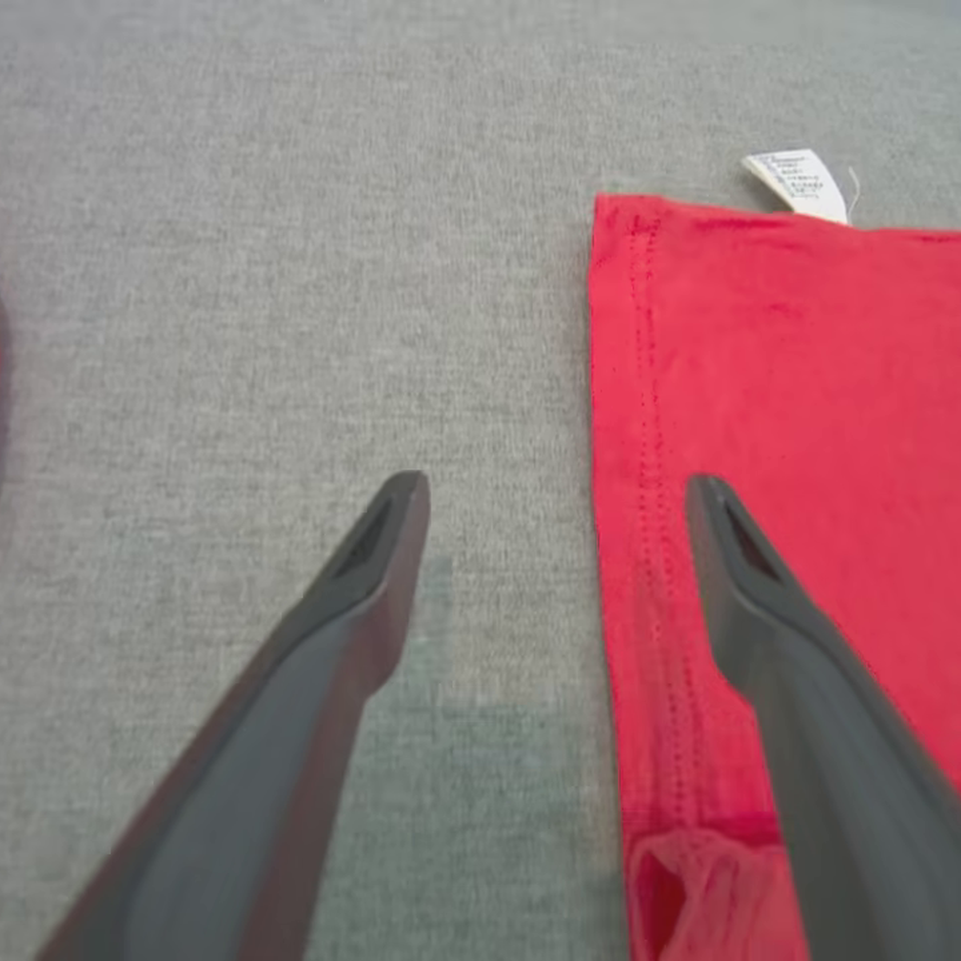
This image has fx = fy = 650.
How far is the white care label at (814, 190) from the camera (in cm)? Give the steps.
Physical size ~ 3.3 cm
Endpoints: (771, 152), (848, 220)
Size in pixels = sqrt((848 - 771)**2 + (220 - 152)**2) = 103 px
Distance = focal length * physical size / size in pixels = 650 * 3.3 / 103 = 20.8 cm
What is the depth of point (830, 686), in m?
0.069
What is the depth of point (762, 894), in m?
0.120
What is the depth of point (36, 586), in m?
0.133
